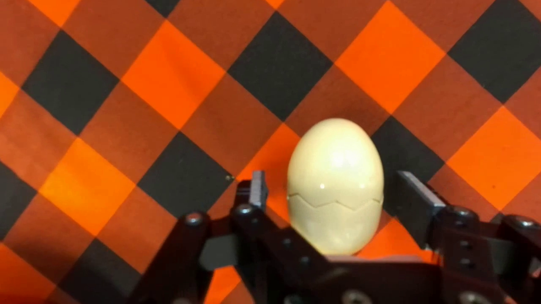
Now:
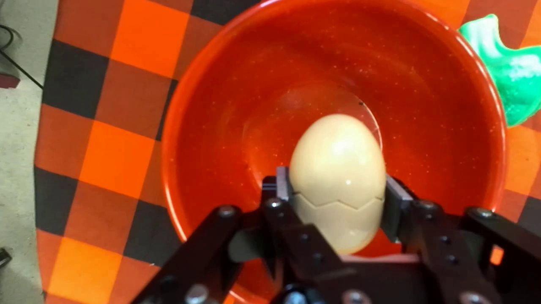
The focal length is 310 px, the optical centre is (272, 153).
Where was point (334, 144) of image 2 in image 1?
moved
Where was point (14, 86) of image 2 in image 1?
out of view
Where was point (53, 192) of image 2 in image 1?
out of view
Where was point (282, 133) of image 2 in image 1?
out of view
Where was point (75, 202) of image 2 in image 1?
out of view
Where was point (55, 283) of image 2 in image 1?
out of view
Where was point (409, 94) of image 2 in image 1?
out of view
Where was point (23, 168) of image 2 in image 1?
out of view
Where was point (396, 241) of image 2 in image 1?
on the gripper
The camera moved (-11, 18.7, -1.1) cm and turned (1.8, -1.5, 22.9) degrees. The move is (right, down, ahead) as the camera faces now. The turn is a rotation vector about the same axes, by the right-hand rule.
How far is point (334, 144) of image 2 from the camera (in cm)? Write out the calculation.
In image 1: it moved, so can't triangulate
Estimated depth: about 13.3 cm
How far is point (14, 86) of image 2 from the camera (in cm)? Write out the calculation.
In image 1: out of view, so can't triangulate
Estimated depth: about 90.1 cm
